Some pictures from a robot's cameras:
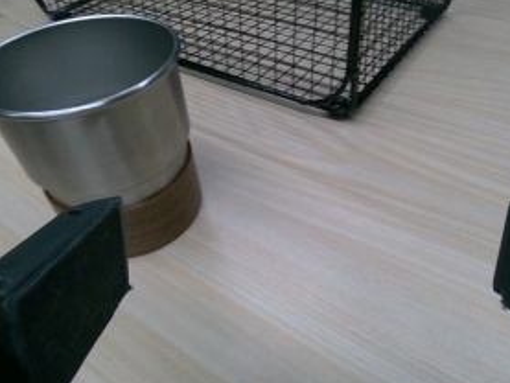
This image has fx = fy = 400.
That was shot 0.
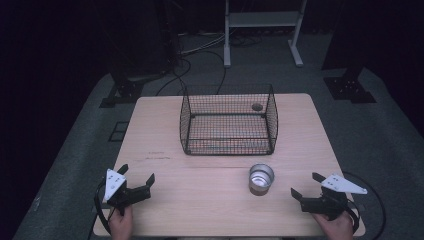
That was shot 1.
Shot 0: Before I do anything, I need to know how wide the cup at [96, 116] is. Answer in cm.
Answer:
7 cm.
